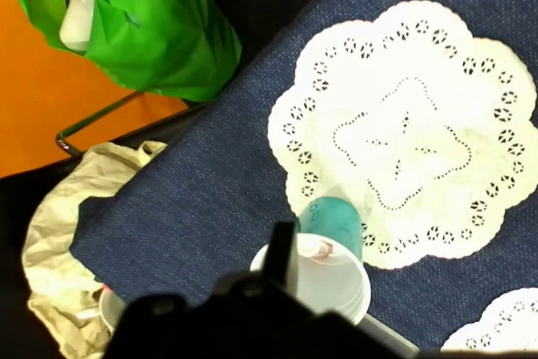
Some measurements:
Prompt: To pick up the doily @ (403, 133), how wide is it across? Give it in centimetres.
Response: 23.8

Prompt: How much distance separates the camera from the doily @ (403, 133)? Give it in centimetres.
Response: 46.1

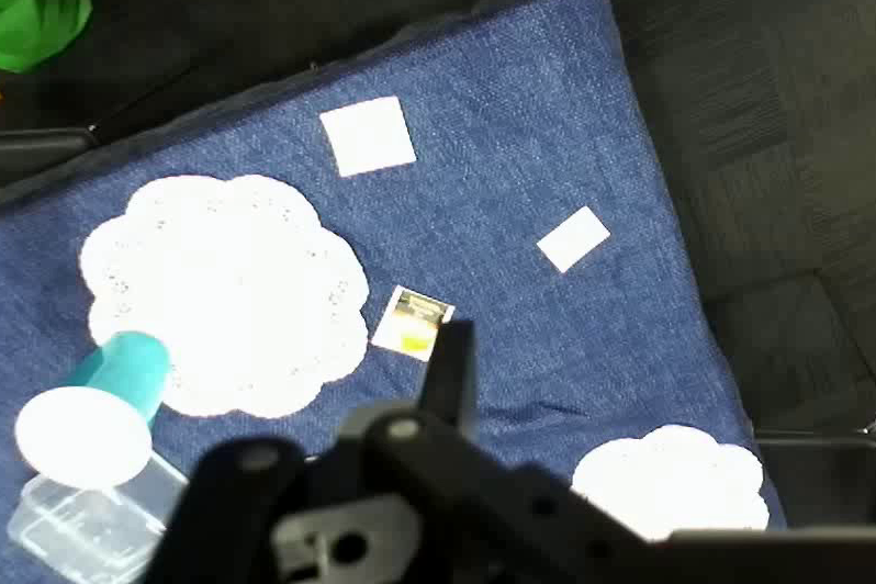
Prompt: How much distance separates the camera from the doily @ (217, 271)? Give it in centimetres.
Response: 71.2

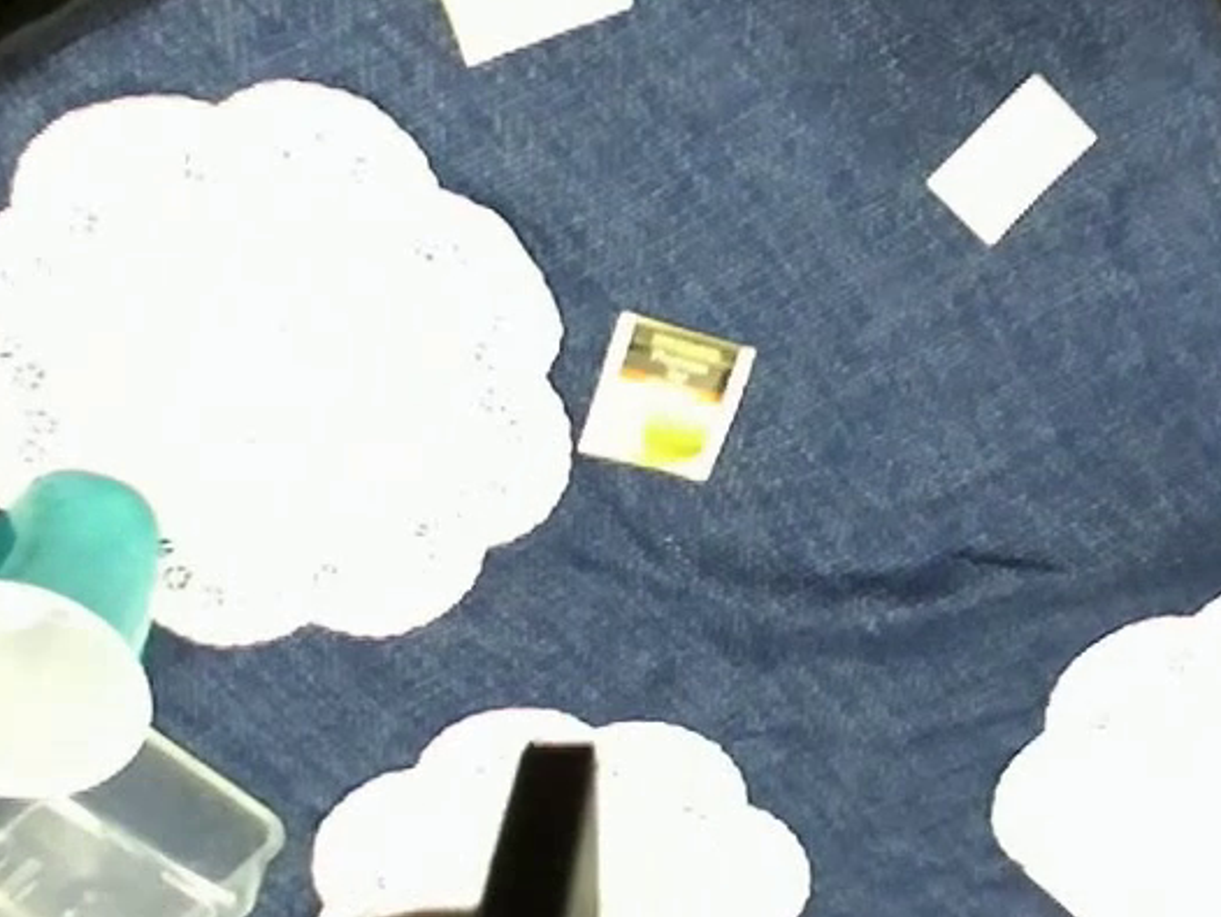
Prompt: How much distance separates the camera from the cup @ (3, 660)? Give it in centimetres.
Response: 64.4

